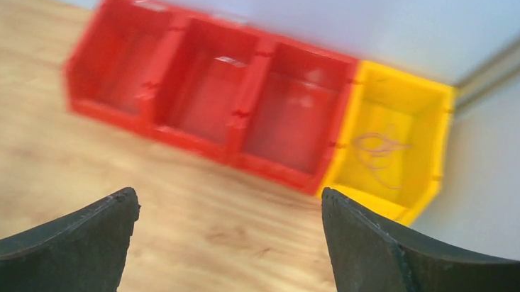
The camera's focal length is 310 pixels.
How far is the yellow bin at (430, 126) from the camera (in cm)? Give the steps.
Real span ≈ 12.2 cm
Edges: (344, 128), (442, 160)
Span in the image = √((442 − 344)² + (160 − 128)²) = 103 px
Depth = focal length × real span / span in the image = 310 × 12.2 / 103 = 36.7 cm
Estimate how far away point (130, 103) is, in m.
0.460
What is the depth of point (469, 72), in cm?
35.7
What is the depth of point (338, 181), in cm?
42.1
